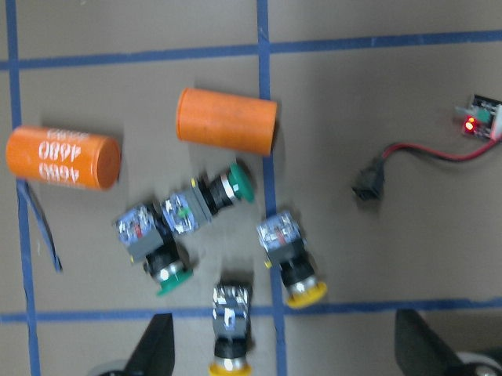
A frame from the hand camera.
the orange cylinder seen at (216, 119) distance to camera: 29.9 cm.
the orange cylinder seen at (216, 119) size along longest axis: 8.1 cm.
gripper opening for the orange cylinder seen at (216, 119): 4.4 cm.
